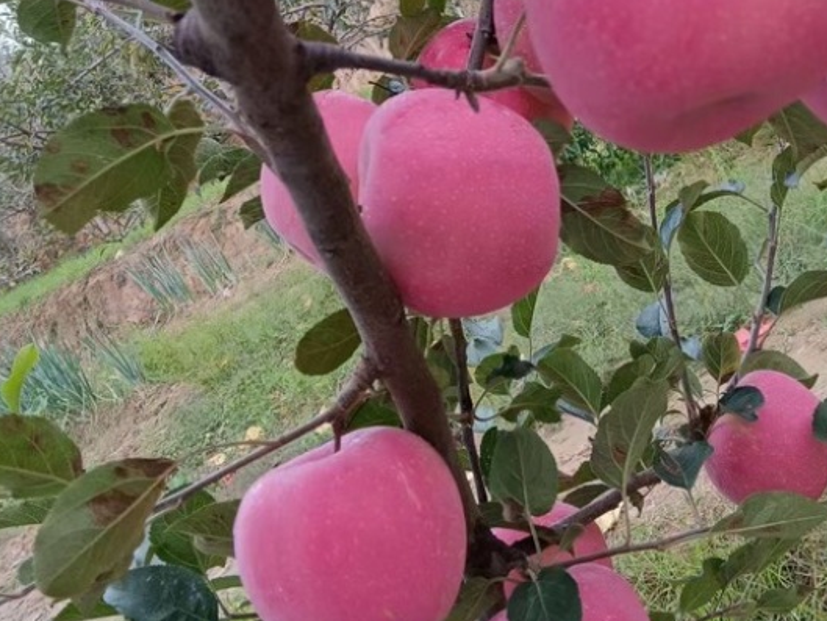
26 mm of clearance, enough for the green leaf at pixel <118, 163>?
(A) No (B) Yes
A
